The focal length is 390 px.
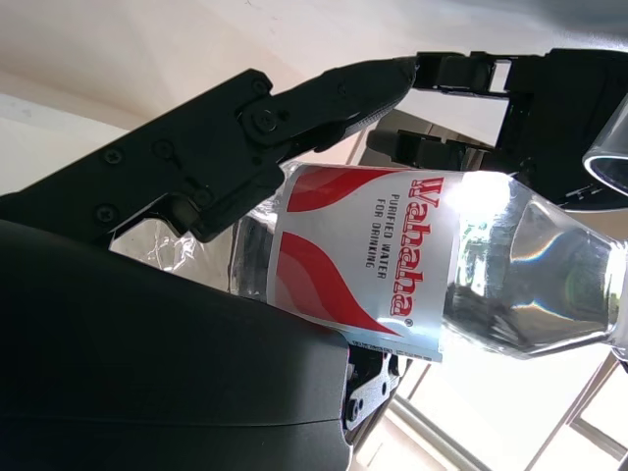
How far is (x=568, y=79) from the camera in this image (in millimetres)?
211

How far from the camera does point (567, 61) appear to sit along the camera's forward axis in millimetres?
213

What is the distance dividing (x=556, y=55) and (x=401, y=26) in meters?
0.17

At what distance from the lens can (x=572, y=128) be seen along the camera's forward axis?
0.20 meters

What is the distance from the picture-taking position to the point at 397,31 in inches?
14.30

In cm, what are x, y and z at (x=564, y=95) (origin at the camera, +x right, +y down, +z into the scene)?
(13.4, -7.8, 21.0)

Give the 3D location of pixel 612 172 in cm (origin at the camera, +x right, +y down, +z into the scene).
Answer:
(10.0, -2.2, 13.1)

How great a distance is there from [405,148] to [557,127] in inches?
4.00

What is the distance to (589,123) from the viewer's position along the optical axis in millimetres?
199

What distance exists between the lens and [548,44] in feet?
0.86

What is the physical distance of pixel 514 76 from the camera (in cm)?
23.2

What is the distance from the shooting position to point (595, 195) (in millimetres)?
189

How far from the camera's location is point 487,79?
25.1cm

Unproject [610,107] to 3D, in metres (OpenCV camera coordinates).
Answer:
(0.147, -0.066, 0.194)
